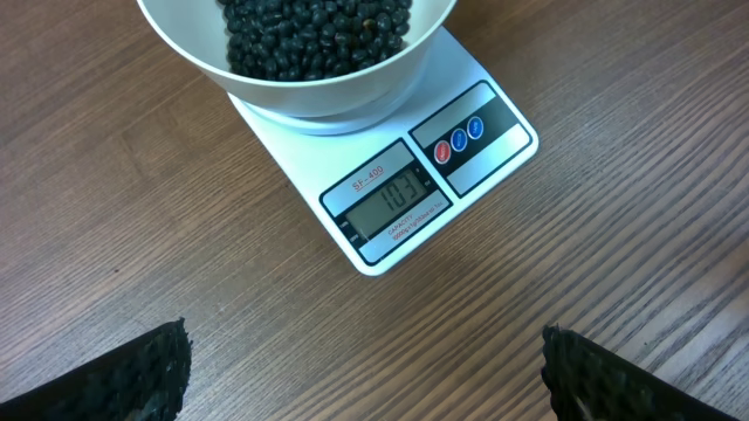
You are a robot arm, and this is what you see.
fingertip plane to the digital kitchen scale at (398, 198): 15.1 cm
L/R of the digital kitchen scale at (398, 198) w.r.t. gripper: Right
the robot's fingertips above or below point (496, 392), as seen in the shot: Above
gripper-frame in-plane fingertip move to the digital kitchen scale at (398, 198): Right 1.5 cm, down 2.7 cm
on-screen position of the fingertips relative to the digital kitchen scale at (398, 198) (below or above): Below
